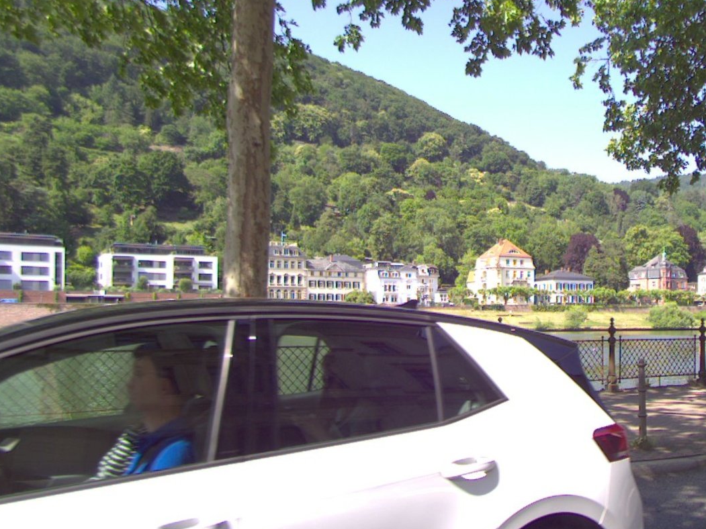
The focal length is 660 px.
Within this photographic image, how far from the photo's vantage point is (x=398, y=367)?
337cm

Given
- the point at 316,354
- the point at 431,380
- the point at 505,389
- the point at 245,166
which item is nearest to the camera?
the point at 316,354

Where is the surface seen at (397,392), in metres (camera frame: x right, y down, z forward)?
(0.23, 0.63, 3.35)

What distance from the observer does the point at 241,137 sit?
7036mm

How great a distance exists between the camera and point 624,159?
16904mm

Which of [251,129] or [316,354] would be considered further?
[251,129]

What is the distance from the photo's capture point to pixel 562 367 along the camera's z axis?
8.74ft

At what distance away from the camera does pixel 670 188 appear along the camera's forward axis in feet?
50.6

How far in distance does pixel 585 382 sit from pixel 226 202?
198 inches

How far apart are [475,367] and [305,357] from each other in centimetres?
95

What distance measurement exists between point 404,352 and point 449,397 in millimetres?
321

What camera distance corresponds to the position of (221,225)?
701 cm

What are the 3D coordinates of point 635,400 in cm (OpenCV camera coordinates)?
(124, 58, 276)

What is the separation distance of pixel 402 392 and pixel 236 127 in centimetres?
437

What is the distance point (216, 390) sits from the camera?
3.09 meters

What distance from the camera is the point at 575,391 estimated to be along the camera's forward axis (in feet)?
8.69

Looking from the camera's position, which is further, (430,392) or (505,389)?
(430,392)

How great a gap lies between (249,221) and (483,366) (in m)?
4.41

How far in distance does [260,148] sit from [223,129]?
0.40 m

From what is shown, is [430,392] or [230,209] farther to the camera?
[230,209]

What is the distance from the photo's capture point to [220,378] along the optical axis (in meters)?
3.08

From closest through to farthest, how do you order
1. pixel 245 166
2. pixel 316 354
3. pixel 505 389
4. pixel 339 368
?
pixel 339 368 → pixel 316 354 → pixel 505 389 → pixel 245 166

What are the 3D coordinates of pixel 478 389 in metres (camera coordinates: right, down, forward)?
(0.60, 0.58, 3.10)
